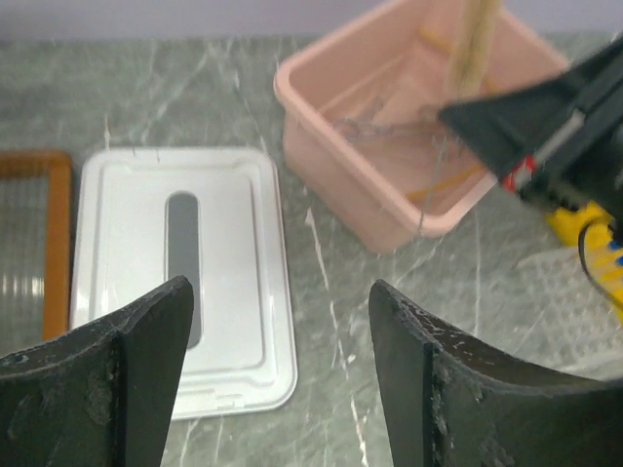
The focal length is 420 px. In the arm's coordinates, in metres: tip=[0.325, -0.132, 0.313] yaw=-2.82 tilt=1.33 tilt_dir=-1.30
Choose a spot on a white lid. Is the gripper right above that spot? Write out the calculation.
White lid: pixel (138, 183)
Going straight down, the gripper lands at: (237, 376)
Error right in the image ~ -0.122 m
Error up in the image ~ 0.198 m
Image right, in the arm's axes = (cos(yaw), sin(yaw)) = (cos(-2.82), sin(-2.82)) = (-0.949, -0.316)
Image up, in the arm's axes = (-sin(yaw), cos(yaw)) = (0.316, -0.949)
Move = error right * image right + error up * image up = -0.122 * (-0.949, -0.316) + 0.198 * (0.316, -0.949) = (0.178, -0.149) m
New position = tip + move = (0.325, -0.132) + (0.178, -0.149) = (0.503, -0.281) m
Distance to move = sqrt(0.178**2 + (-0.149)**2) = 0.232 m
Lined up (within 0.02 m)? 0.232 >= 0.02, so no
